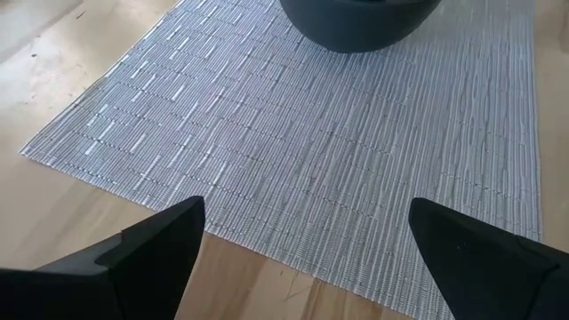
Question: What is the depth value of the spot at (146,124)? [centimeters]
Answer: 23.0

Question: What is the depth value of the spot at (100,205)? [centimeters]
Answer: 19.6

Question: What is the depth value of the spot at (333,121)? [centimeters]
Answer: 24.0

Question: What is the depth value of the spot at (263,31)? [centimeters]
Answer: 28.9

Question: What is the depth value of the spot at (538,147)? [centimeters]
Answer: 23.8

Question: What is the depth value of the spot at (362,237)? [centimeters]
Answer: 19.4

